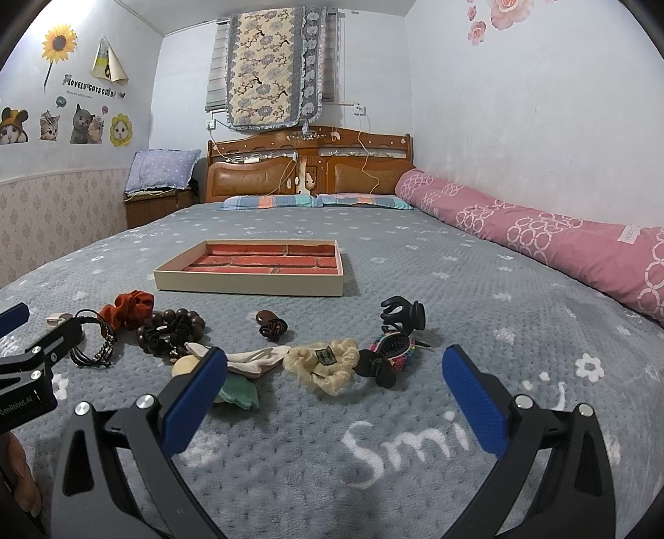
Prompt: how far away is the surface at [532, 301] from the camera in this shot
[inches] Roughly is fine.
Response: around 14 inches

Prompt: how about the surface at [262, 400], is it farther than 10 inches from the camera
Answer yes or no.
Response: no

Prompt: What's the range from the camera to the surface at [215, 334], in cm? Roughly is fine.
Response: around 29 centimeters

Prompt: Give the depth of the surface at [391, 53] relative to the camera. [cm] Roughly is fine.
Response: around 178 centimeters

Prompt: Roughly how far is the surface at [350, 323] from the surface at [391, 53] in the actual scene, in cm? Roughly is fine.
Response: around 262 centimeters

